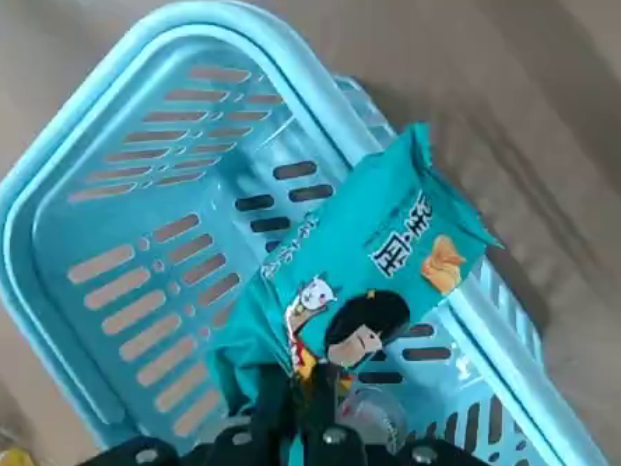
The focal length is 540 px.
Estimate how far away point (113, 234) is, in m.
0.36
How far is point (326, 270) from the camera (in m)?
0.15
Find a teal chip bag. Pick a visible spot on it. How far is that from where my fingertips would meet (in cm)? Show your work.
Where the fingertips would meet: at (303, 390), depth ~ 15.6 cm
Teal chip bag: at (369, 260), depth ~ 15.0 cm
Forward = object depth - fingertip depth = 15.0 - 15.6 = -0.6 cm
Right of the fingertips ~ 1.9 cm
Down from the fingertips ~ -3.8 cm
Distance = sqrt(forward**2 + right**2 + down**2) = sqrt((-0.6)**2 + 1.9**2 + (-3.8)**2) = 4.3 cm
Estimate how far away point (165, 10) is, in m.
0.23
